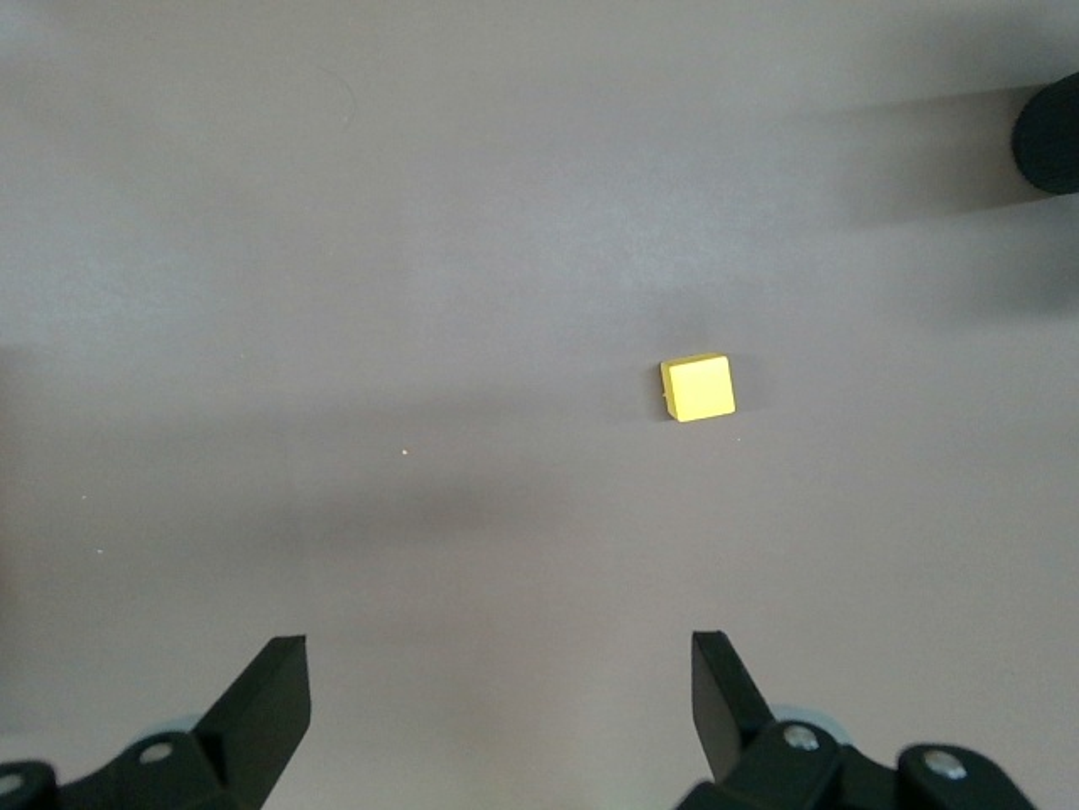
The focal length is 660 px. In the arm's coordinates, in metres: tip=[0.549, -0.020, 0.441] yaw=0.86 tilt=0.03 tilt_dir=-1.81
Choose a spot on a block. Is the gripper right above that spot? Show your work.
Block: pixel (698, 387)
Where the gripper would land: (541, 410)
Gap right in the image ≈ 0.133 m
Gap up in the image ≈ 0.025 m
Image right, in the arm's axes = (cos(yaw), sin(yaw)) = (cos(0.86), sin(0.86)) = (0.652, 0.758)
Image up, in the arm's axes = (-sin(yaw), cos(yaw)) = (-0.758, 0.652)
Move = gap right × image right + gap up × image up = 0.133 × (0.652, 0.758) + 0.025 × (-0.758, 0.652) = (0.068, 0.117) m
New position = tip + move = (0.549, -0.020) + (0.068, 0.117) = (0.617, 0.097) m
Distance to move = √(0.068² + 0.117²) = 0.135 m
Lined up (within 0.02 m)? 0.135 ≥ 0.02, so no
